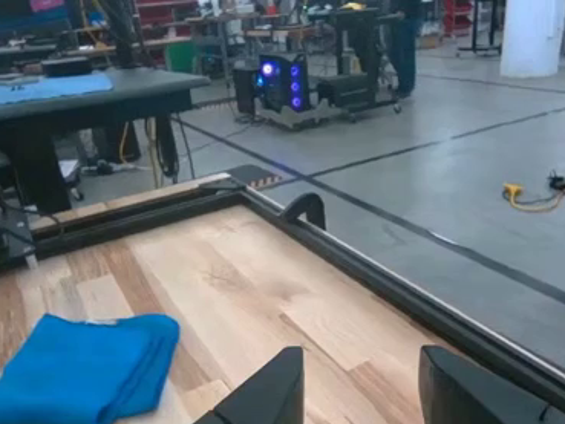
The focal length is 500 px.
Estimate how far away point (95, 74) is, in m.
1.296
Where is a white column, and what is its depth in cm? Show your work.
Location: (542, 25)
Edge pixels: (505, 36), (563, 40)
Apparent size = √((563 − 505)² + (40 − 36)²) = 58 px
Real size ≈ 62.7 cm
Distance from the camera = focal length × real size / apparent size = 500 × 62.7 / 58 = 540.5 cm
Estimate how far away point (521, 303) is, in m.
2.120
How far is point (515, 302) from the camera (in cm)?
213.5
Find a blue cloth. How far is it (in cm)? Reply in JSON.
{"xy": [100, 84], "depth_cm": 108.2}
